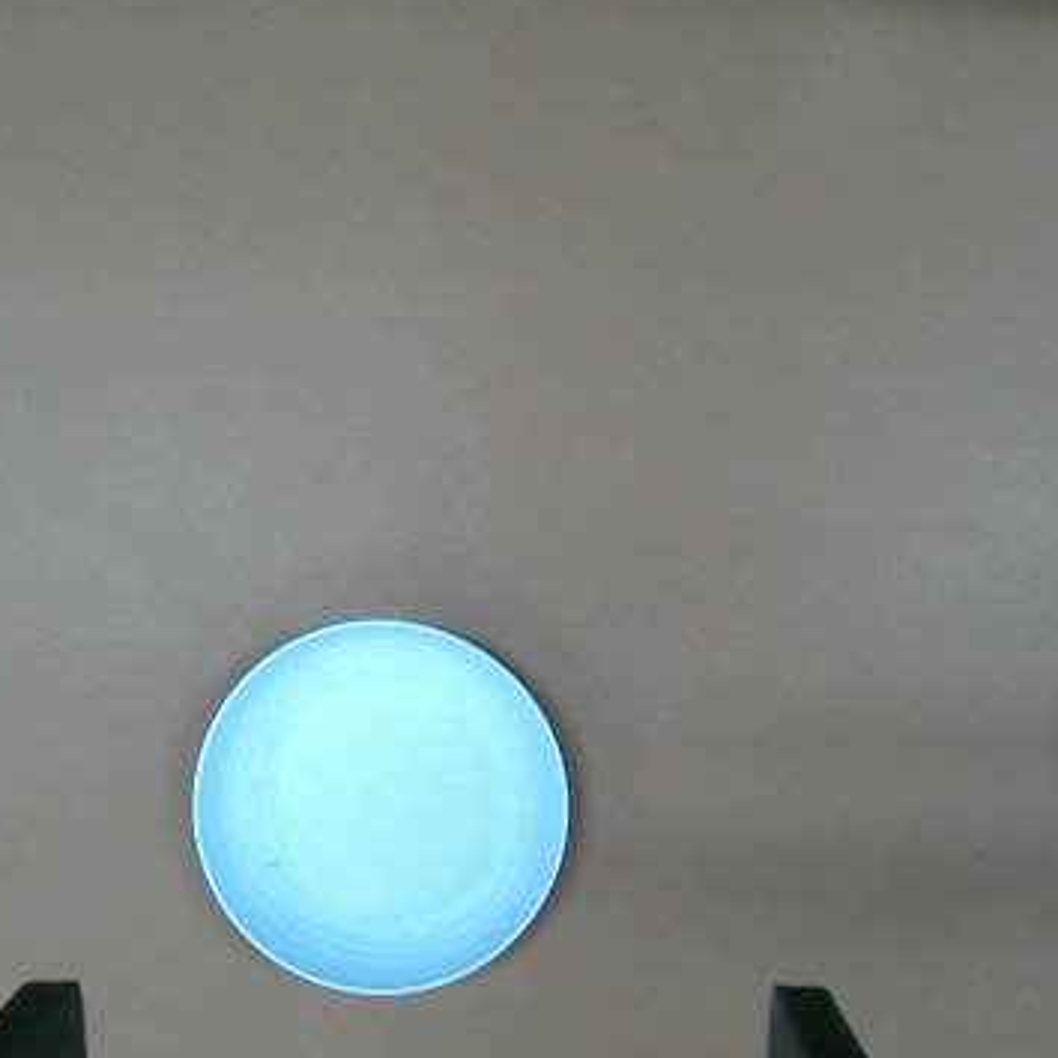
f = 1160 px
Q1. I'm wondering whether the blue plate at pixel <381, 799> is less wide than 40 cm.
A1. Yes

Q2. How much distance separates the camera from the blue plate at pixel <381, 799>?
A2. I'd estimate 0.626 m.

